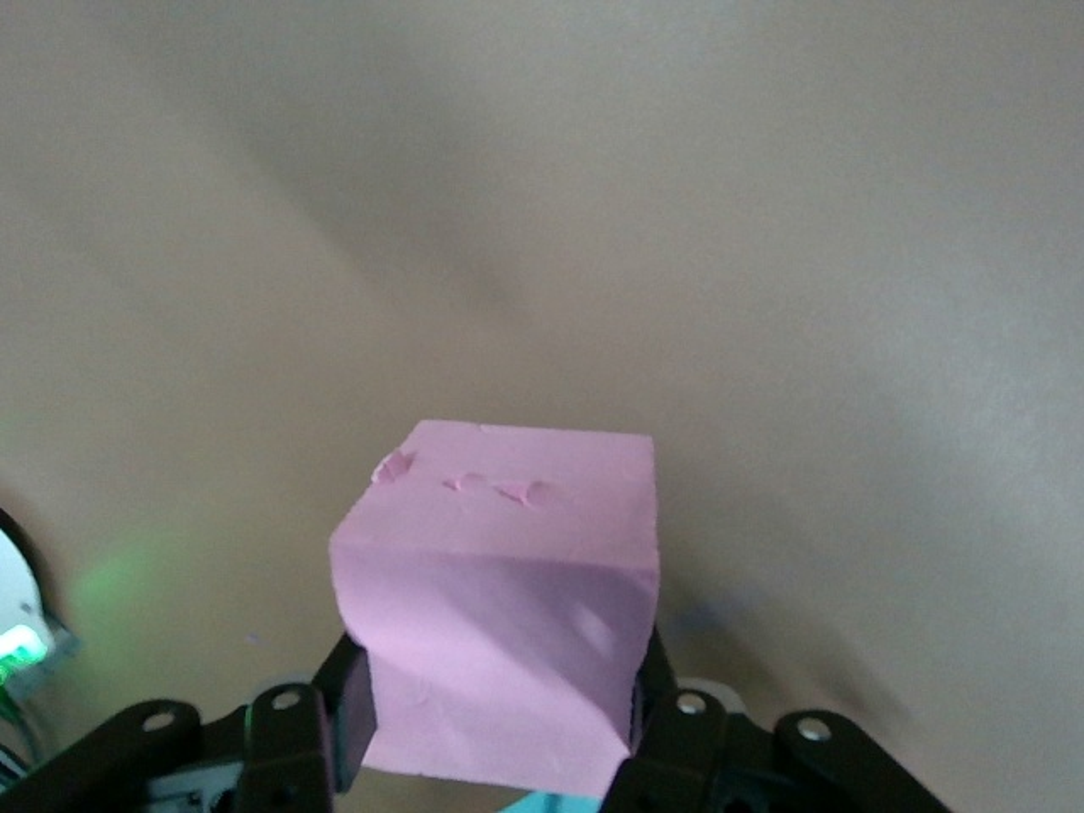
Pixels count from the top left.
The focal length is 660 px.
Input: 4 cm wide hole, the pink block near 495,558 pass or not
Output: No.
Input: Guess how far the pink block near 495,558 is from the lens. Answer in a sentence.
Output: The range from the camera to the pink block near 495,558 is 11.8 cm.
